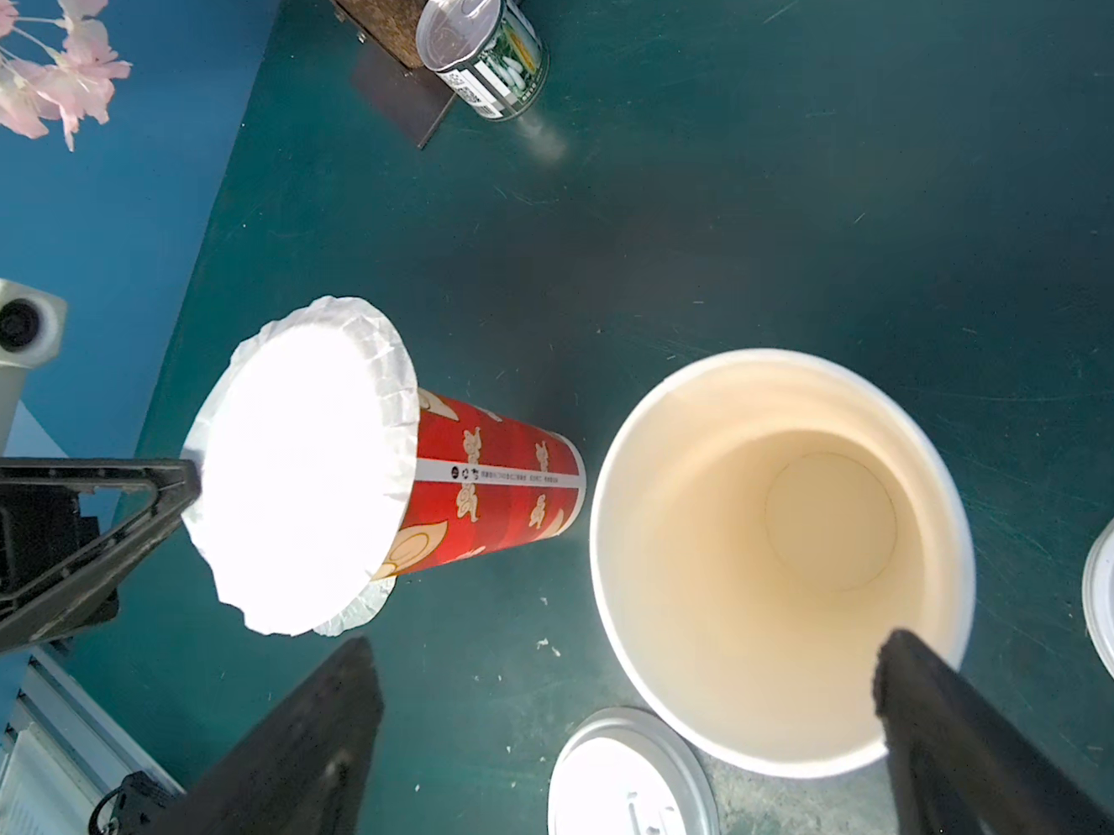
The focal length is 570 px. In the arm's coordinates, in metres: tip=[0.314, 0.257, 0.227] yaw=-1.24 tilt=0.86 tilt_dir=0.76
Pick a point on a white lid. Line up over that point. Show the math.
White lid: at (633, 831)
Going straight down, the gripper lands at: (803, 588)
Error right in the image ~ -0.087 m
Error up in the image ~ -0.108 m
Image right, in the arm's axes = (cos(yaw), sin(yaw)) = (cos(-1.24), sin(-1.24)) = (0.325, -0.946)
Image up, in the arm's axes = (-sin(yaw), cos(yaw)) = (0.946, 0.325)
Move = error right * image right + error up * image up = -0.087 * (0.325, -0.946) + (-0.108) * (0.946, 0.325) = (-0.130, 0.047) m
New position = tip + move = (0.314, 0.257) + (-0.130, 0.047) = (0.184, 0.304) m
Distance to move = sqrt((-0.130)**2 + 0.047**2) = 0.138 m
Already lined up (within 0.02 m)? 0.138 >= 0.02, so no
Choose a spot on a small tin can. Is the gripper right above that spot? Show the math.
Small tin can: at (482, 46)
Going straight down, the gripper lands at: (803, 588)
Error right in the image ~ -0.173 m
Error up in the image ~ 0.316 m
Image right, in the arm's axes = (cos(yaw), sin(yaw)) = (cos(-1.24), sin(-1.24)) = (0.325, -0.946)
Image up, in the arm's axes = (-sin(yaw), cos(yaw)) = (0.946, 0.325)
Move = error right * image right + error up * image up = -0.173 * (0.325, -0.946) + 0.316 * (0.946, 0.325) = (0.243, 0.266) m
New position = tip + move = (0.314, 0.257) + (0.243, 0.266) = (0.557, 0.523) m
Distance to move = sqrt(0.243**2 + 0.266**2) = 0.360 m
Lined up (within 0.02 m)? 0.360 >= 0.02, so no
